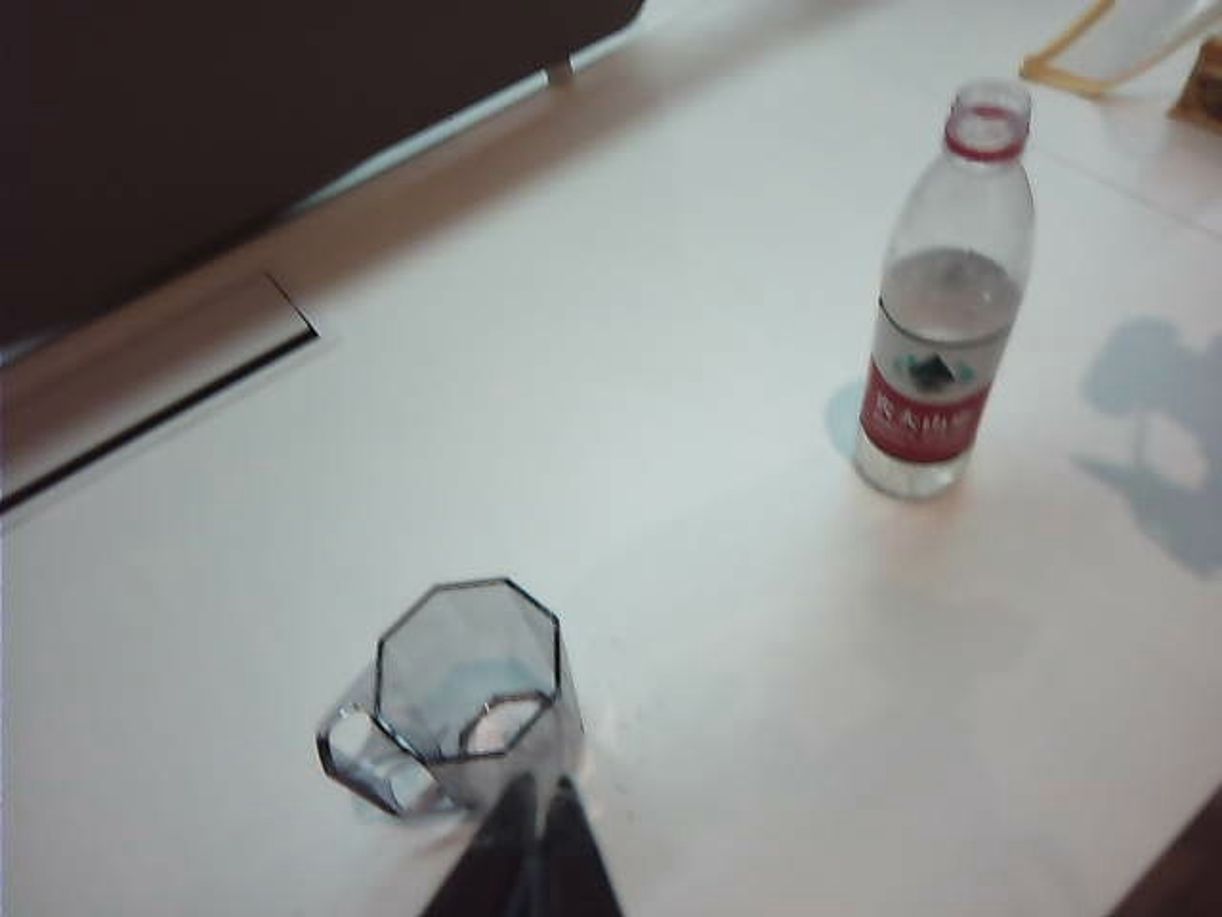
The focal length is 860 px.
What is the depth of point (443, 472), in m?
0.554
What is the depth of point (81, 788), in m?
0.454
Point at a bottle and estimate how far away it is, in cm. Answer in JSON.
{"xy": [957, 262], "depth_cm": 37.1}
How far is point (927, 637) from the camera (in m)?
0.456
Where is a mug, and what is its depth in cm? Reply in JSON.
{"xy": [464, 702], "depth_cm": 44.8}
